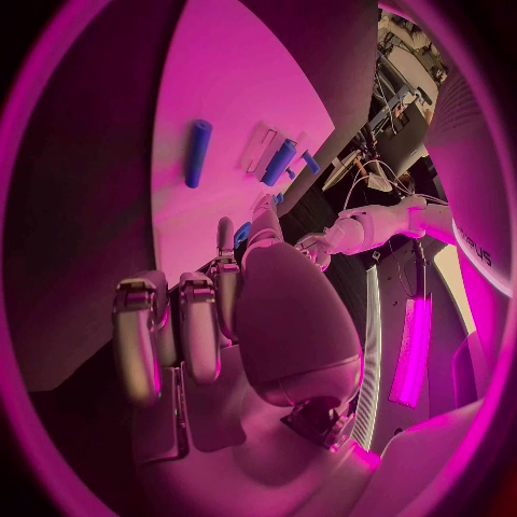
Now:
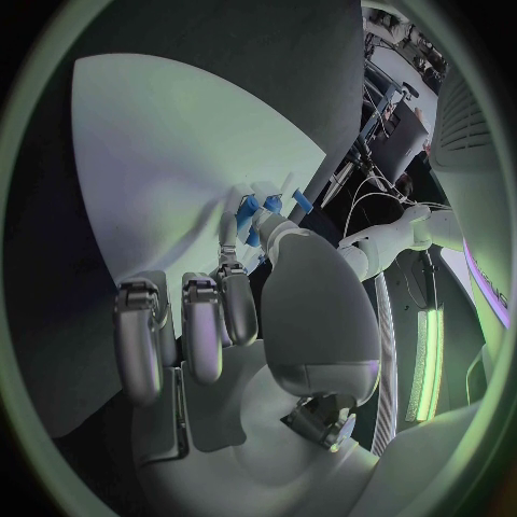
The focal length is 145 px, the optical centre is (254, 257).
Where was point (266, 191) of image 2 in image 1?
[285, 134]
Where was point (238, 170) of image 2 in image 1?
[267, 108]
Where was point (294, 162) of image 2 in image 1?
[308, 122]
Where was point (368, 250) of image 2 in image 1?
[365, 224]
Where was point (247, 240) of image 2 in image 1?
[263, 177]
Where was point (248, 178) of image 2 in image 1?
[272, 119]
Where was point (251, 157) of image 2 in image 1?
[278, 101]
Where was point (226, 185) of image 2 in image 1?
[257, 117]
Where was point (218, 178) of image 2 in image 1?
[253, 107]
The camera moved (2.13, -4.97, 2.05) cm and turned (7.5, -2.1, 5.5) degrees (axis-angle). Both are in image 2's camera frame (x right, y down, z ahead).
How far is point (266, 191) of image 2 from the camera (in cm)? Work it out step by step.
Match in image 1: (285, 134)
Lens distortion: too large to triangulate
Depth: about 15.0 cm
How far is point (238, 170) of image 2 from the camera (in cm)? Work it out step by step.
Match in image 1: (267, 108)
Lens distortion: too large to triangulate
Depth: about 11.6 cm
